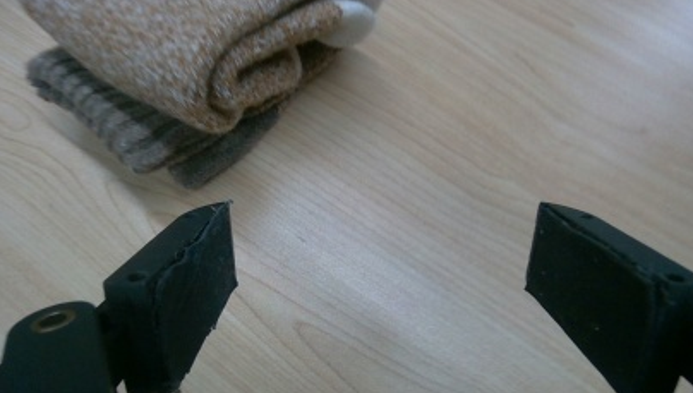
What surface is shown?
It is a light surface with a wood-grain pattern.
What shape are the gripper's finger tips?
They are blocky and angular, with a pointed upper corner.
Let me check the distance from the point at x=403, y=187 to the brown knit cloth located at x=184, y=43. Measure in inches. Format: JSON
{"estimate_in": 4.9}
Tell me which of the point at x=403, y=187 and the point at x=584, y=273 is more distant from the lens. Format: JSON
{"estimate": "point at x=403, y=187"}
From the camera's point of view, is the brown knit cloth located at x=184, y=43 more than 10 in away? Format: JSON
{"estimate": false}
How far away does the point at x=381, y=42 sit from the point where this was shot? Measure in inches. Format: JSON
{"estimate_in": 9.5}
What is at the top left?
It is a folded, soft-looking bundle of speckled brown and striped grey fabric.
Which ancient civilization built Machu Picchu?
The Inca
